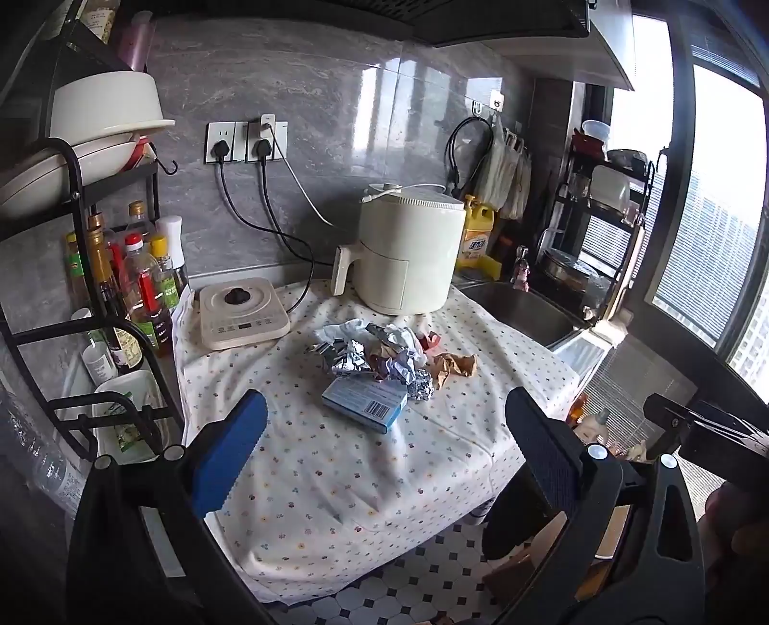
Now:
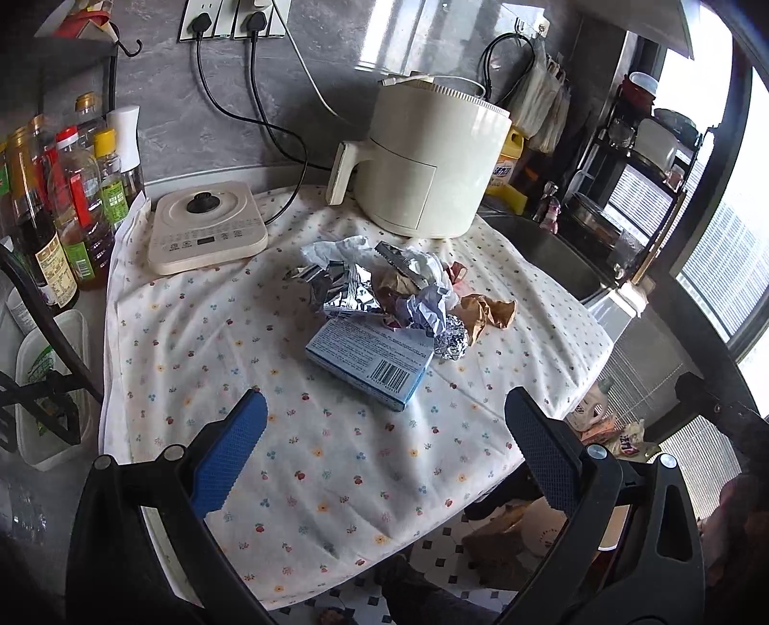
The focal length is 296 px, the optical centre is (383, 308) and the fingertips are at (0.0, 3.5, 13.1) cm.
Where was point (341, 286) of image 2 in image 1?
[343, 355]
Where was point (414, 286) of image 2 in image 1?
[394, 352]
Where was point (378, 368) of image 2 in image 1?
[369, 405]
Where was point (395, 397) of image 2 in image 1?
[381, 423]
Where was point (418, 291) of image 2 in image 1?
[397, 355]
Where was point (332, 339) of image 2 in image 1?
[339, 389]
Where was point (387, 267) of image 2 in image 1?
[375, 340]
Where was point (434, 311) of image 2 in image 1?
[406, 367]
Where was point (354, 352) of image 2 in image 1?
[353, 396]
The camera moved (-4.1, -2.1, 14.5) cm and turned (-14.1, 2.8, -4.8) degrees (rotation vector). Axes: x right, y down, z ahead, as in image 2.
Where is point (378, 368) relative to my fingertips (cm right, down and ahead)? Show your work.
In image 1: (369, 405)
Lens distortion: too large to triangulate
Estimated depth ≈ 25.6 cm
Right of the camera = (x - centre x) * depth / focal length = (378 - 383) * 25.6 / 296 = -0.4 cm
Down from the camera = (y - centre y) * depth / focal length = (368 - 308) * 25.6 / 296 = 5.2 cm
From the fingertips = (right, down, depth) - fingertips = (-0.4, 5.2, 25.6) - (0.0, 3.5, 13.1) = (-0.4, 1.7, 12.5) cm
Between the fingers? no
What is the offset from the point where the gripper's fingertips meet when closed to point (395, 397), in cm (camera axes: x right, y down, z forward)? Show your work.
In image 1: (381, 423)
Lens distortion: too large to triangulate
Estimated depth ≈ 23.9 cm
Right of the camera ≈ 1.0 cm
Down from the camera ≈ 7.5 cm
From the fingertips = (right, down, depth) - fingertips = (1.0, 7.5, 23.9) - (0.0, 3.5, 13.1) = (1.0, 4.0, 10.8) cm
Between the fingers? no
